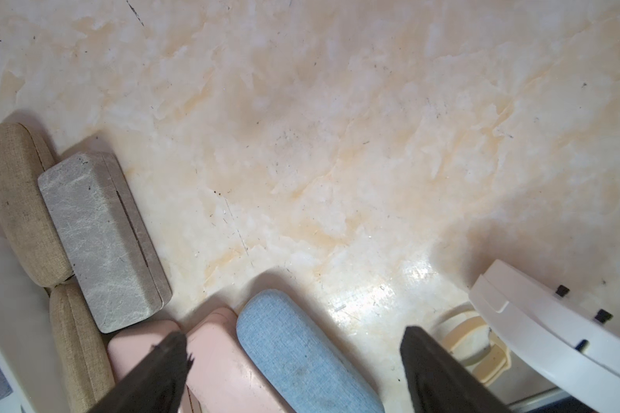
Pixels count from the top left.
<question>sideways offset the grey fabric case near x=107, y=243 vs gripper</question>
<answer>18.1 cm left.</answer>
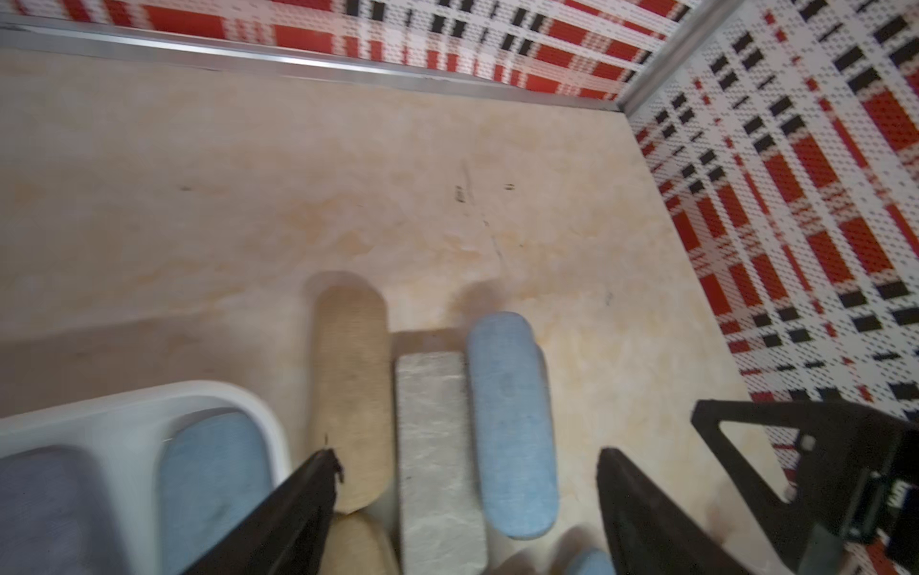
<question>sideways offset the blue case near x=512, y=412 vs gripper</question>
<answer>3.9 cm right.</answer>
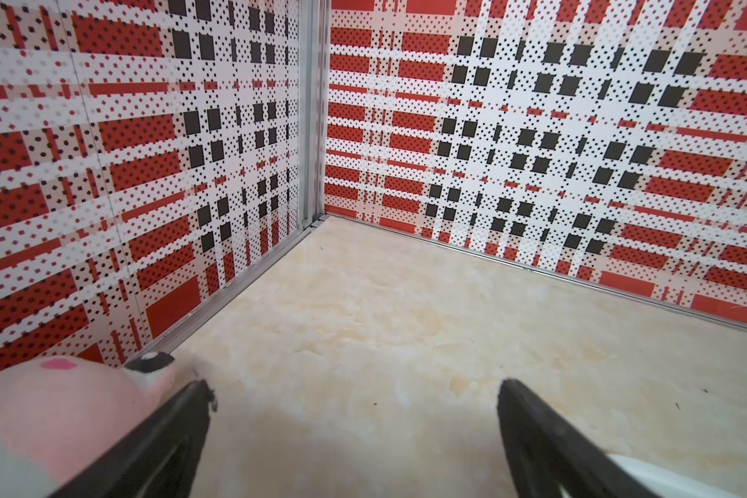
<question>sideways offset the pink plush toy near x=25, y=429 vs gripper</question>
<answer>14.5 cm left.</answer>
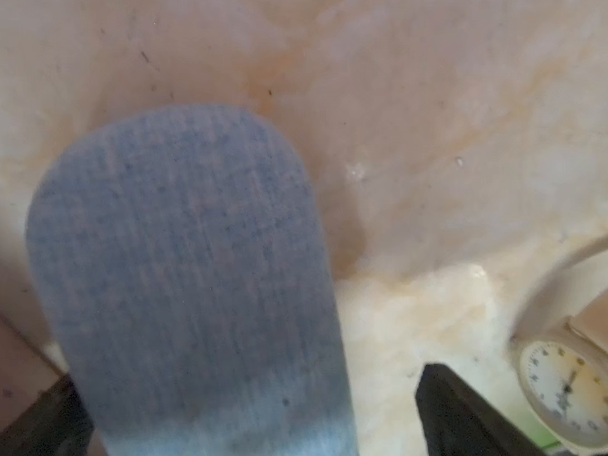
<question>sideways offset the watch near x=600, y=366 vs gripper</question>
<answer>10.1 cm right.</answer>
